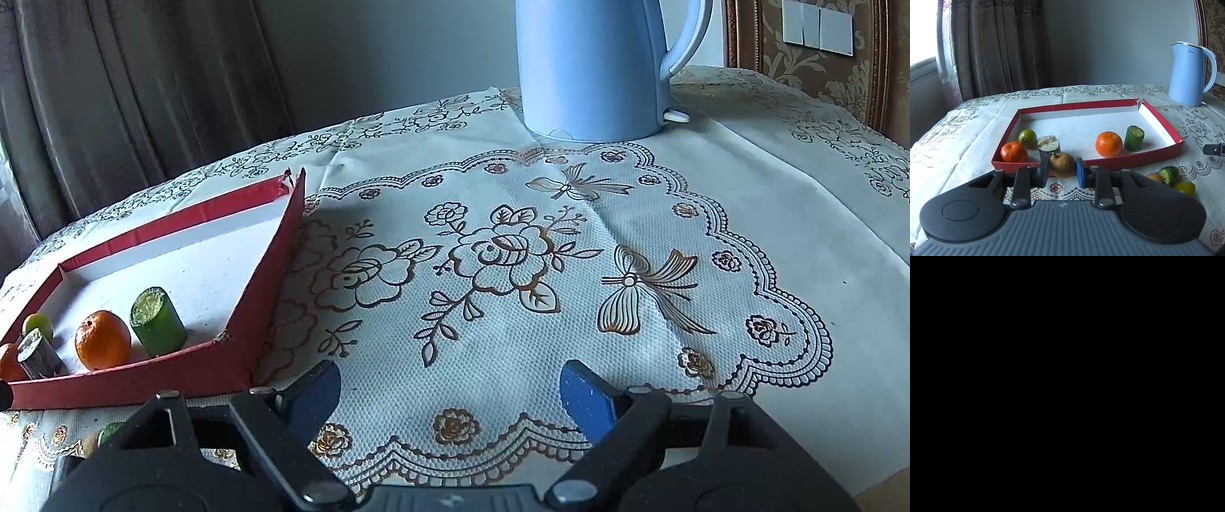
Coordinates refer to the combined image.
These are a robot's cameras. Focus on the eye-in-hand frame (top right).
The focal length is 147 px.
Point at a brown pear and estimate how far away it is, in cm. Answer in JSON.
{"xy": [1062, 165], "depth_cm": 13.7}
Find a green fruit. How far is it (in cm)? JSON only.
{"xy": [1027, 135], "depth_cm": 24.9}
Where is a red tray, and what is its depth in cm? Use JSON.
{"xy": [1126, 164], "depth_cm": 19.1}
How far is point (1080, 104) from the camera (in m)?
0.348
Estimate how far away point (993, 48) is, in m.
0.692
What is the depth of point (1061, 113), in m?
0.352
